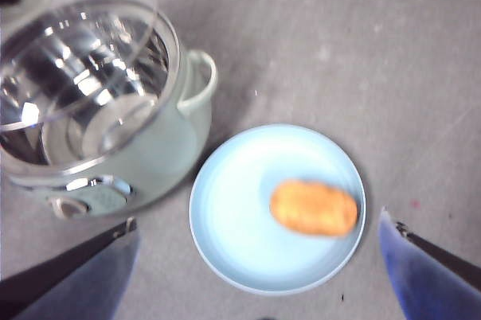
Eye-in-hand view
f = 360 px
Do we move right or left to line up with the brown potato at (310, 208)?
Answer: Right
You're looking through the wrist camera. How would you move to aim straight at the light-blue plate at (259, 255)? Report lengths in centimetres.
Answer: Left 0.2 centimetres, down 17.4 centimetres
Report fingertip-to-lid at (80, 25) range. Report lengths in centimetres.
Answer: 41.6 centimetres
How far must I push the gripper forward so the fingertips line up with the light-blue plate at (259, 255)? Report lengths in centimetres.
Answer: 21.9 centimetres
